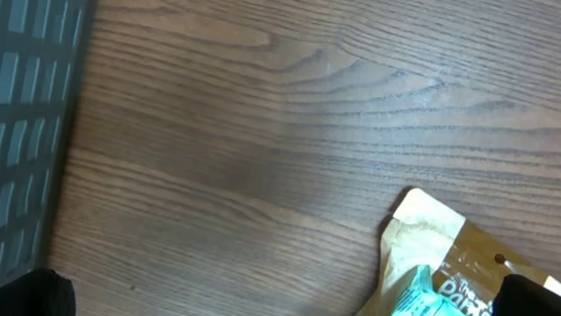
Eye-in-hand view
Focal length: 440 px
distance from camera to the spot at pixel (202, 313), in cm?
35.2
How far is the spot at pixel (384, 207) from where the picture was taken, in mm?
334
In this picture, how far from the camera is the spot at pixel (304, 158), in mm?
332
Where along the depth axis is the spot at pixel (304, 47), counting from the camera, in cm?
32.2
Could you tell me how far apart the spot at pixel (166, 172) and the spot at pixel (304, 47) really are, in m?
0.141
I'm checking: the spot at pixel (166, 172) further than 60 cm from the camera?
No
